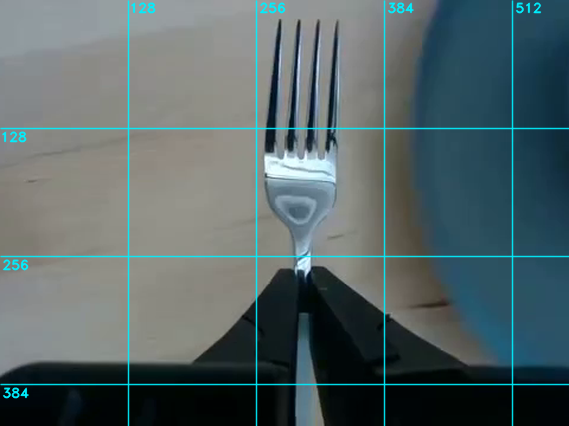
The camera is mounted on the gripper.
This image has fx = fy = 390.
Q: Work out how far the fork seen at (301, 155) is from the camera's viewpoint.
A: around 0.114 metres
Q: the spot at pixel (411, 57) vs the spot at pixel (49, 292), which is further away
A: the spot at pixel (411, 57)
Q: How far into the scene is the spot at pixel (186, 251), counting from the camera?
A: around 0.142 metres
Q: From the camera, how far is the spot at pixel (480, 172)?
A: around 0.152 metres
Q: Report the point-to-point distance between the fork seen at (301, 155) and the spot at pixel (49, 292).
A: around 0.106 metres
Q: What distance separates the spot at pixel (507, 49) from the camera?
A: around 0.158 metres
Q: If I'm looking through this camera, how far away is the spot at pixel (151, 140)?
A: around 0.147 metres
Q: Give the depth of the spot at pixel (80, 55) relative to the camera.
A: around 0.148 metres
